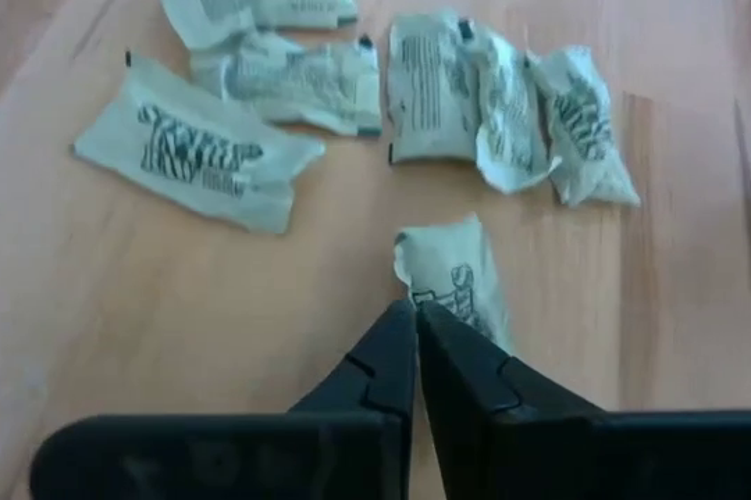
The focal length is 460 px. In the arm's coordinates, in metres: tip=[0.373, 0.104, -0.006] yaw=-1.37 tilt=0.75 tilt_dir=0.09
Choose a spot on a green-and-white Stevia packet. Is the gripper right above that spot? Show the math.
Green-and-white Stevia packet: pixel (433, 75)
Going straight down, the gripper lands at: (424, 329)
Gap right in the picture ~ 0.003 m
Gap up in the picture ~ 0.071 m
Picture right, in the arm's axes = (cos(yaw), sin(yaw)) = (cos(-1.37), sin(-1.37)) = (0.199, -0.980)
Picture up, in the arm's axes = (-sin(yaw), cos(yaw)) = (0.980, 0.199)
Move = gap right * picture right + gap up * picture up = 0.003 * (0.199, -0.980) + 0.071 * (0.980, 0.199) = (0.070, 0.011) m
New position = tip + move = (0.373, 0.104) + (0.070, 0.011) = (0.443, 0.115) m
Length of the move = sqrt(0.070**2 + 0.011**2) = 0.071 m
Lined up (within 0.02 m)? 0.071 >= 0.02, so no
